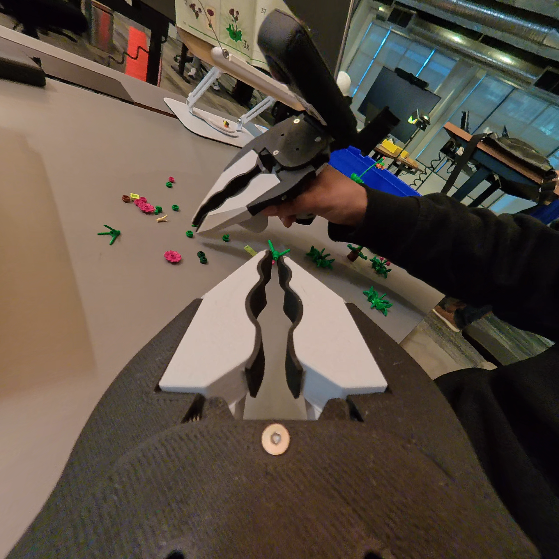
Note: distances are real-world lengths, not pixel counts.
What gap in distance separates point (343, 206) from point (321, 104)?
0.335ft

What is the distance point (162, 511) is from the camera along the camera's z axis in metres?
0.04

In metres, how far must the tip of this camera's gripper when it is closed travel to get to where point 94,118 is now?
0.38

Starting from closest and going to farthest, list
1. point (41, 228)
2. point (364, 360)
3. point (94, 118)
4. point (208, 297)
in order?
point (364, 360), point (208, 297), point (41, 228), point (94, 118)

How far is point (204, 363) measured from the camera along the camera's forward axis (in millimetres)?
70

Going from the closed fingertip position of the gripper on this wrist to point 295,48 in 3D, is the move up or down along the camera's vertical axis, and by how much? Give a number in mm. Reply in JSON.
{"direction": "up", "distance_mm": 140}

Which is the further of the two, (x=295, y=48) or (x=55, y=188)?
(x=55, y=188)

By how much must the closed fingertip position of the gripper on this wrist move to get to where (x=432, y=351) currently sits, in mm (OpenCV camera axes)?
(1092, 526, 1518)

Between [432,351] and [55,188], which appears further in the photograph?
[432,351]

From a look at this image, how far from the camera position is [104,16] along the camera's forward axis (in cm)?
258.2

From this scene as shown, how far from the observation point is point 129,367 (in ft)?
0.23

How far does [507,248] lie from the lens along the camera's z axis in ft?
0.93

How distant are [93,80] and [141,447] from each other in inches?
24.31

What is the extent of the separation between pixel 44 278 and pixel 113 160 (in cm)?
19.8

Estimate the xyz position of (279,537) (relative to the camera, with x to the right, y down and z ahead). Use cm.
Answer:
(0.0, 4.2, 3.8)

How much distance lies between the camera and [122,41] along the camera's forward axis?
3305 mm

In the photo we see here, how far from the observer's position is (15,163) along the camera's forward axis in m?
0.22

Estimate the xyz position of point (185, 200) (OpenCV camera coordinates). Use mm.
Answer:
(-121, -102, 303)

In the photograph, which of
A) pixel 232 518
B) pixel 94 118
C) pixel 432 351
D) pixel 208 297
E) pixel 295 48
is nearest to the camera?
pixel 232 518

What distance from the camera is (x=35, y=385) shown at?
4.92 inches

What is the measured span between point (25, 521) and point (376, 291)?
1.234 feet

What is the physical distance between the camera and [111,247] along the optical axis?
0.669ft

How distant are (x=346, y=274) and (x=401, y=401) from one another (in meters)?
0.33

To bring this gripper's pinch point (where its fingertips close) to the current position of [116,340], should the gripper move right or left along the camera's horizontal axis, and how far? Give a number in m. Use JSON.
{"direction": "left", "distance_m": 0.109}

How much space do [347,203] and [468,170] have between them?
2467 millimetres

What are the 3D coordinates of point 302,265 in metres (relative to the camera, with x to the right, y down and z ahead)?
(0.033, -0.020, 0.332)
